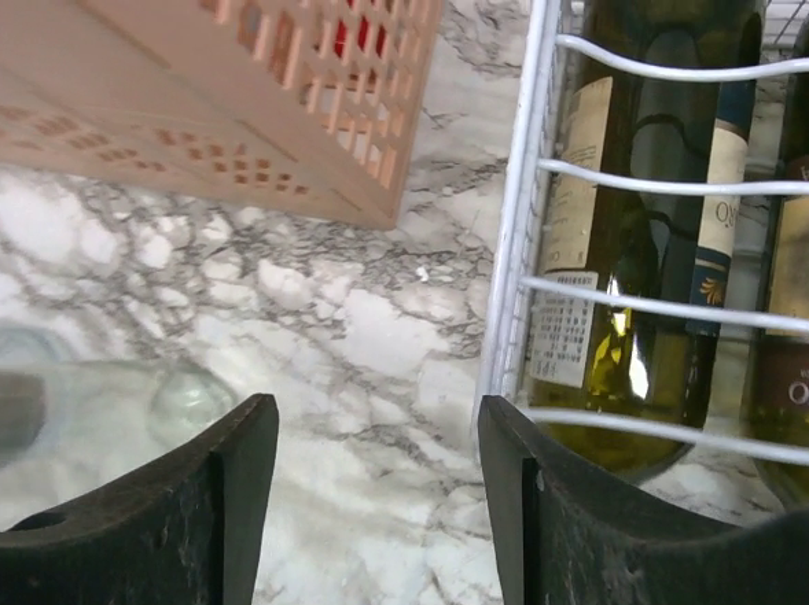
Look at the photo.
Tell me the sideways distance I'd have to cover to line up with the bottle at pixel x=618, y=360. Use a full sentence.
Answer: The left-right offset of the bottle at pixel x=618, y=360 with respect to the end effector is 8.8 centimetres to the right.
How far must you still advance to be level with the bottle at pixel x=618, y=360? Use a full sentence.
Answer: The forward distance from the fingertips along the gripper's pointing direction to the bottle at pixel x=618, y=360 is 5.6 centimetres.
